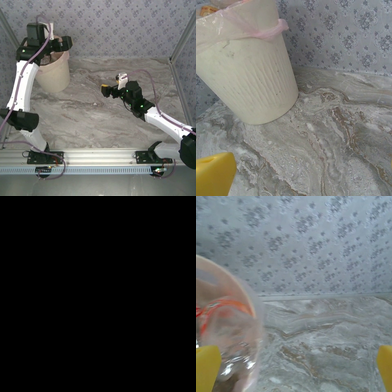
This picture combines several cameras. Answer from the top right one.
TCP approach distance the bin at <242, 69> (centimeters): 28
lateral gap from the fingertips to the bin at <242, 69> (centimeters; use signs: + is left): 16
